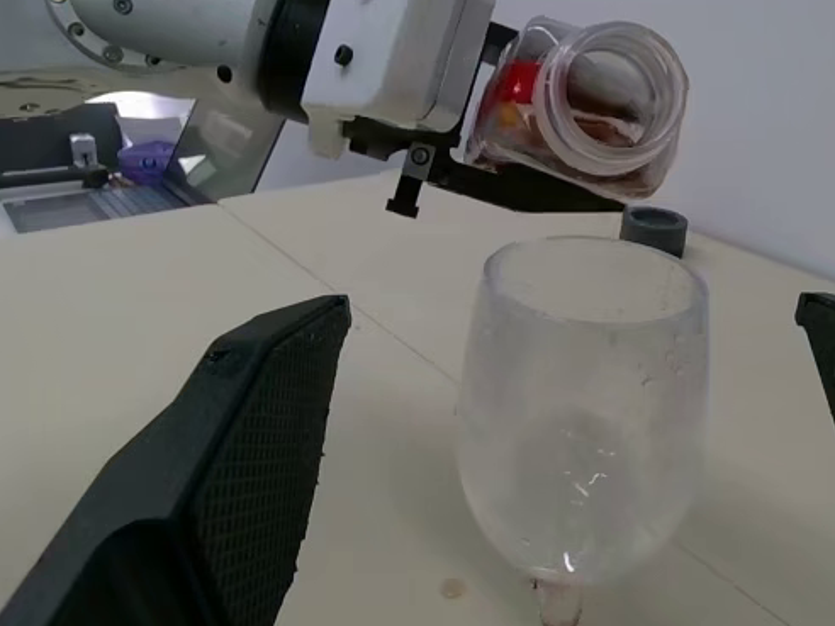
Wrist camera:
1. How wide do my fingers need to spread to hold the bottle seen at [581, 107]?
about 2.1 in
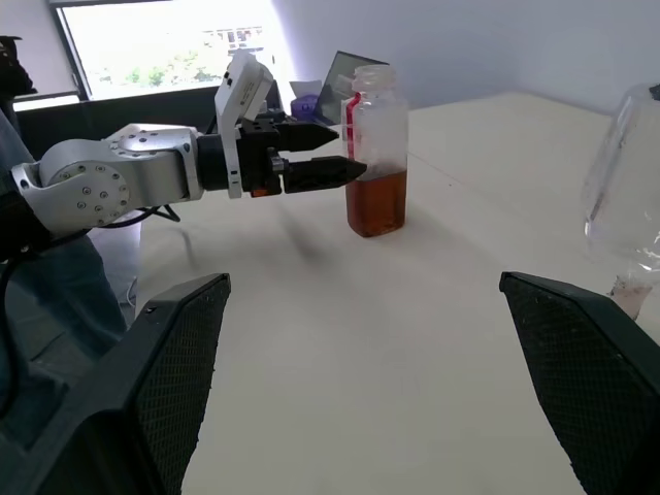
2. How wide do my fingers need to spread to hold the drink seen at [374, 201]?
about 2.4 in
